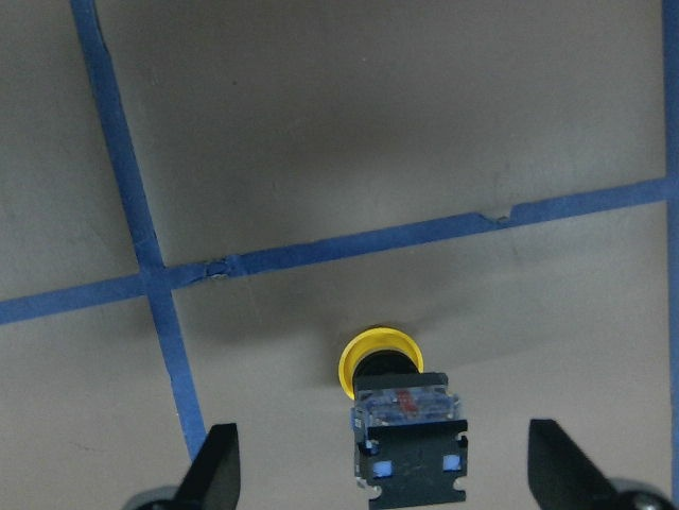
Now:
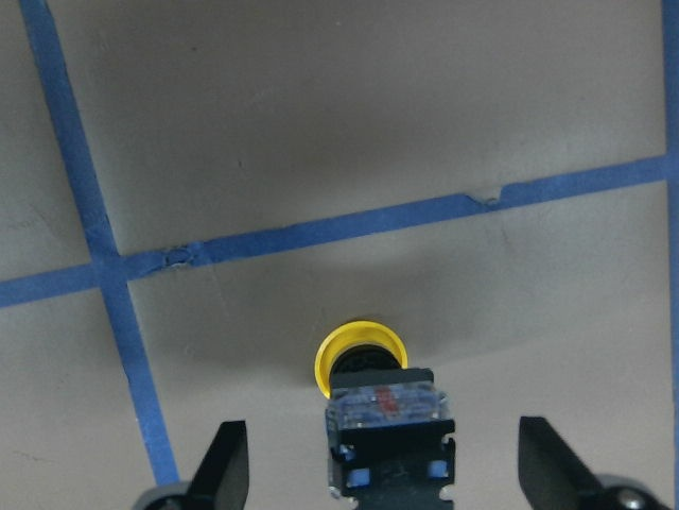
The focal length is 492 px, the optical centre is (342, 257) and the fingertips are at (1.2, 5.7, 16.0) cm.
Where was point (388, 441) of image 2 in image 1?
[409, 438]
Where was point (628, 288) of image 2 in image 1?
[629, 300]
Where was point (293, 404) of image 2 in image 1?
[319, 402]
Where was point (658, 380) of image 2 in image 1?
[657, 384]
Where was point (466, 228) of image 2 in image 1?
[479, 244]
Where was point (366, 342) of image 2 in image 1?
[386, 347]
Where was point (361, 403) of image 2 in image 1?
[384, 403]
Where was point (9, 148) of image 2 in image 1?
[68, 171]
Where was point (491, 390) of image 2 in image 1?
[501, 391]
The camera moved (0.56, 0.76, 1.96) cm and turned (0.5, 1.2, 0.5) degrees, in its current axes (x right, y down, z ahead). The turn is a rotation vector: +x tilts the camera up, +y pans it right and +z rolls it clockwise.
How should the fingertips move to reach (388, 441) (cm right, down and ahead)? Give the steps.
In image 1: (409, 438)
Lens distortion: small
With the camera's turn undone = (409, 438) rotated by (-0.5, -1.2, -0.5) degrees = (400, 442)
Shift in x = 400 - 388 = 12 px
Pixels from centre = 400 - 342 = 58 px
Depth = (focal length * move right - pixels from centre * move ahead) / shift = (492 * 0.56 - 58 * 1.96) / 12 = (275.52 - 113.68) / 12 = 161.84 / 12 = 13.5 cm
Right of the camera = (x - centre x) * depth / focal length = (388 - 342) * 13.5 / 492 = 1.3 cm
Down from the camera = (y - centre y) * depth / focal length = (441 - 257) * 13.5 / 492 = 5.0 cm
From the fingertips = (right, down, depth) - fingertips = (1.3, 5.0, 13.5) - (1.2, 5.7, 16.0) = (0.1, -0.7, -2.5) cm
If I closed now, would that point be between the fingertips? yes
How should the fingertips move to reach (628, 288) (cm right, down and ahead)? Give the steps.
In image 1: (629, 300)
Lens distortion: small
With the camera's turn undone = (629, 300) rotated by (-0.5, -1.2, -0.5) degrees = (616, 301)
Shift in y = 301 - 288 = 13 px
Pixels from centre = 301 - 257 = 44 px
Depth = (focal length * move down - pixels from centre * move ahead) / shift = (492 * 0.76 - 44 * 1.96) / 13 = (373.92 - 86.24) / 13 = 287.68 / 13 = 22.1 cm
Right of the camera = (x - centre x) * depth / focal length = (628 - 342) * 22.1 / 492 = 12.8 cm
Down from the camera = (y - centre y) * depth / focal length = (288 - 257) * 22.1 / 492 = 1.4 cm
From the fingertips = (right, down, depth) - fingertips = (12.8, 1.4, 22.1) - (1.2, 5.7, 16.0) = (11.6, -4.3, 6.1) cm
If I closed now, would that point be between the fingertips? no
